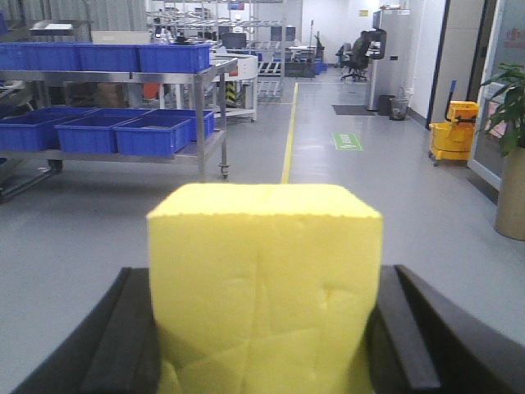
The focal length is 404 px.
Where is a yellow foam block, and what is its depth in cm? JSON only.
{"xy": [264, 280], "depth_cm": 8.5}
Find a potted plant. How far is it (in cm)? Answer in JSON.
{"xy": [509, 108], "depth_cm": 220.2}
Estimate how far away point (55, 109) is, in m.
3.092
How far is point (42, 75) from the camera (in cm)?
240.0
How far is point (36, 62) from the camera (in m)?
2.424
